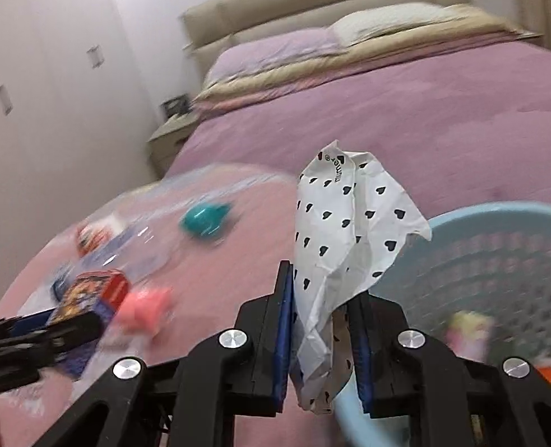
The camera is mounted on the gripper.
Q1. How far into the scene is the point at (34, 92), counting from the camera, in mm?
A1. ~1211 millimeters

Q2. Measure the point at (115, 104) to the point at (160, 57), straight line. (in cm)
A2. ~52.8 centimeters

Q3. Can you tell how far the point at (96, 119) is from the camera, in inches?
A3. ~66.2 inches

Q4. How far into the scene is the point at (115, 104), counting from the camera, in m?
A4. ~1.859 meters

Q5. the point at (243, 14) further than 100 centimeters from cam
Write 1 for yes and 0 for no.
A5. 1

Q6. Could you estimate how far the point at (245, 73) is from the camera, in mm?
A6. ~1536 millimeters

